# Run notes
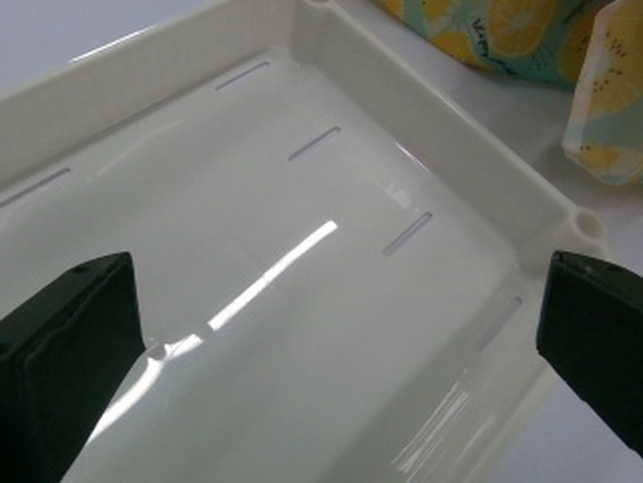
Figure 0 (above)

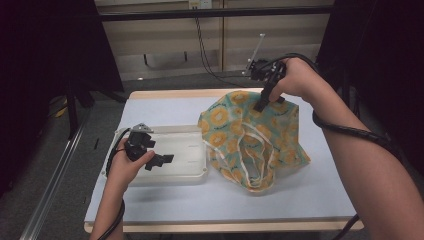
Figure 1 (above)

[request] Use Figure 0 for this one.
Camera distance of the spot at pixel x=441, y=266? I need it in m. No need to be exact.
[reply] 0.20 meters.
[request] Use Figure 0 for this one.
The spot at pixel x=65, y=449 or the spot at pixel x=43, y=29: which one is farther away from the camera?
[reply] The spot at pixel x=43, y=29.
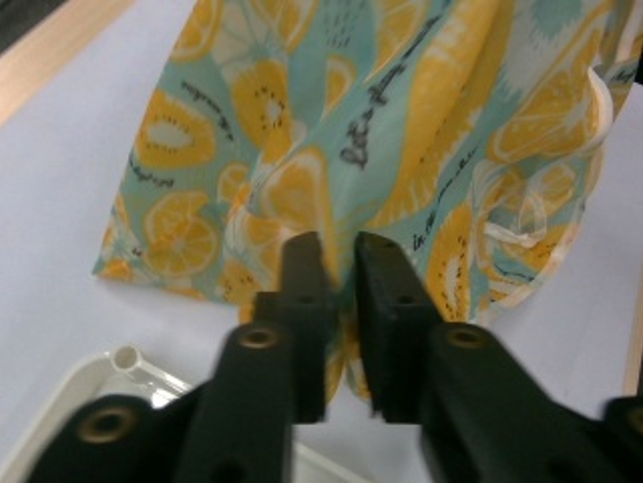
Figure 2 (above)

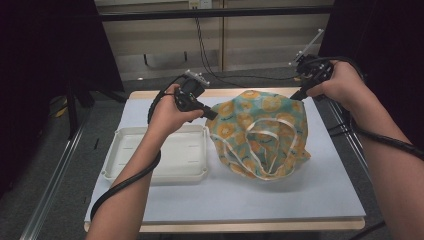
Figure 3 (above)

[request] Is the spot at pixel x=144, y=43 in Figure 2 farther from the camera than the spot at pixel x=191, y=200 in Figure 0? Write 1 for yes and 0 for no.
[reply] 1
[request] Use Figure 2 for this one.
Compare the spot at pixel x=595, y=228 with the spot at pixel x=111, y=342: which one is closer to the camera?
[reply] The spot at pixel x=111, y=342.
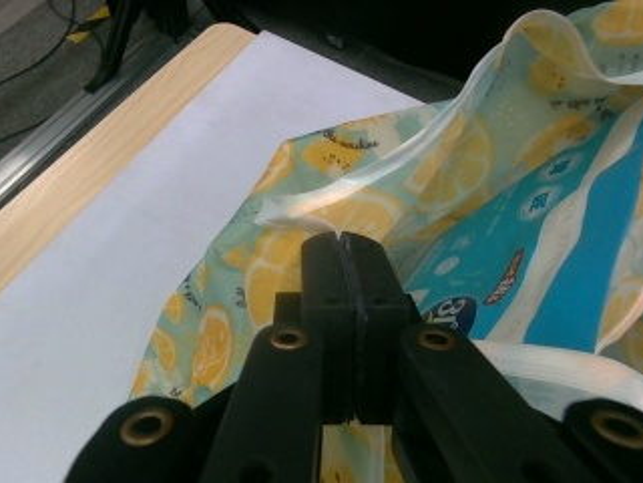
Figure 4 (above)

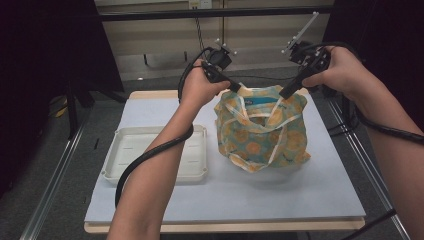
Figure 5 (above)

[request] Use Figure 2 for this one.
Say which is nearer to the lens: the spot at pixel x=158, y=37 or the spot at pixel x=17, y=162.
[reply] The spot at pixel x=17, y=162.
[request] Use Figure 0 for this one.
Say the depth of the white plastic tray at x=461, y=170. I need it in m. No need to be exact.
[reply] 0.21 meters.
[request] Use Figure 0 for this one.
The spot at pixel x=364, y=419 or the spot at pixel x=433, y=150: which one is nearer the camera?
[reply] The spot at pixel x=364, y=419.
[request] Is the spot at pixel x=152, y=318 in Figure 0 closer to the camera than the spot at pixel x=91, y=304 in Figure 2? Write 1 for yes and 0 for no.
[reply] 1
